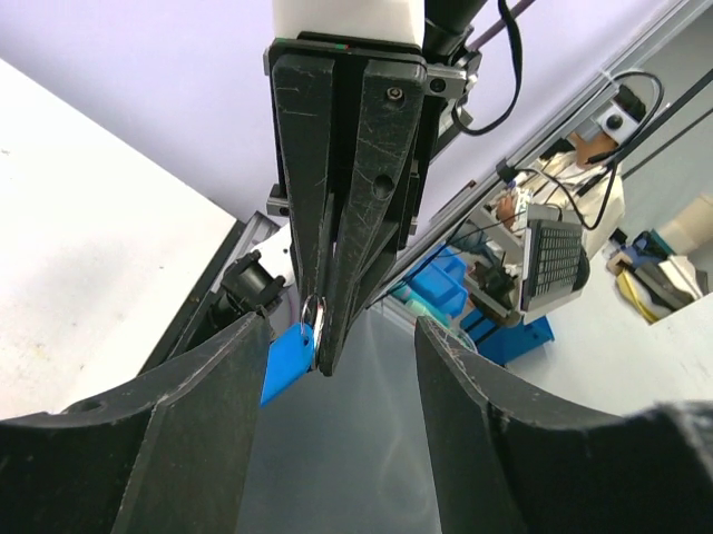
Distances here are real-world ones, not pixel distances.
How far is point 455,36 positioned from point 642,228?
9.958 feet

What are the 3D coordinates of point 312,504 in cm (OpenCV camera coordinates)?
(-5.6, 31.1, 58.1)

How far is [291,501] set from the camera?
0.564 m

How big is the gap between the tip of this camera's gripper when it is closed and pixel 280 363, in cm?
3.5

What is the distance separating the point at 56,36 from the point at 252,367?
87.4 centimetres

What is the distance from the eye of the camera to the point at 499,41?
65.6 centimetres

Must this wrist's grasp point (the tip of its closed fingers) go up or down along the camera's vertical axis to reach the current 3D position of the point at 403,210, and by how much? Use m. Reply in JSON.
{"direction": "up", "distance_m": 0.046}

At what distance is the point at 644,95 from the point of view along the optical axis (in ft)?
2.143

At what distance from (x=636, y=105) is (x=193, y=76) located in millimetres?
715

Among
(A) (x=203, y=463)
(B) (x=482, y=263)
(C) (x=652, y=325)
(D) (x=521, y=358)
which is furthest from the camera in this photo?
(D) (x=521, y=358)

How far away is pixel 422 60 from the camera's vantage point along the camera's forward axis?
0.158m

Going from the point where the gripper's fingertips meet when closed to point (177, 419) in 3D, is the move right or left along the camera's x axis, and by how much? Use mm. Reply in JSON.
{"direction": "left", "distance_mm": 26}

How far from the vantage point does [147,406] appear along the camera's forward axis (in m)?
0.073

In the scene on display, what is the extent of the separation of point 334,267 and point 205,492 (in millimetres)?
100

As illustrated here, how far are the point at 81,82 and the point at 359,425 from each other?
77.2 centimetres

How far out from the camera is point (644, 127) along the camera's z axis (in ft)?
1.809

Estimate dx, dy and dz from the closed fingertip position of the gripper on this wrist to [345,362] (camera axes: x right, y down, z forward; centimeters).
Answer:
(-1.0, 14.7, 65.1)

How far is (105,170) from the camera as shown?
0.707m

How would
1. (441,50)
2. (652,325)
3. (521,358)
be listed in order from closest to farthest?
(441,50) < (652,325) < (521,358)

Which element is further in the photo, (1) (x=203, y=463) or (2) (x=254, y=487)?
(2) (x=254, y=487)

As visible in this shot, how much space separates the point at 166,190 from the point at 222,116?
0.167 meters

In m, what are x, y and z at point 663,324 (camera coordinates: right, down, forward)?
(1.616, 0.273, 2.262)

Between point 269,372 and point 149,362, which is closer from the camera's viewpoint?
point 269,372

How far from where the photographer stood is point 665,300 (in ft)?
7.683

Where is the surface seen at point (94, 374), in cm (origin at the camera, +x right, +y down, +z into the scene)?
(-30.1, 11.9, 50.3)

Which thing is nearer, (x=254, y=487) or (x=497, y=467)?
(x=497, y=467)

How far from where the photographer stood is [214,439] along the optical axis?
0.096 m
